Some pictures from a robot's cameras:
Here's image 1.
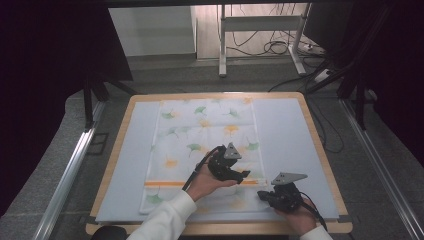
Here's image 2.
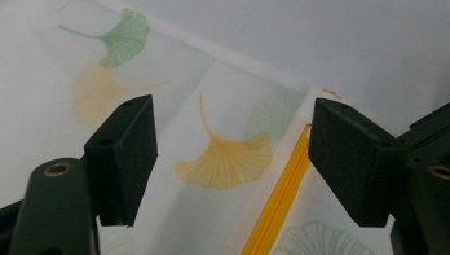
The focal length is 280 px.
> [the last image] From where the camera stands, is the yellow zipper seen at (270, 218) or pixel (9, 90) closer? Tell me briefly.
The yellow zipper seen at (270, 218), I think.
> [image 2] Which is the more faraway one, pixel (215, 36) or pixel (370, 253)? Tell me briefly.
It's pixel (215, 36).
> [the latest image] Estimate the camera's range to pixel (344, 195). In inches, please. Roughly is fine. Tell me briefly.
Approximately 4 inches.
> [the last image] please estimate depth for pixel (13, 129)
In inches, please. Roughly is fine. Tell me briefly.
It's roughly 6 inches from the lens.
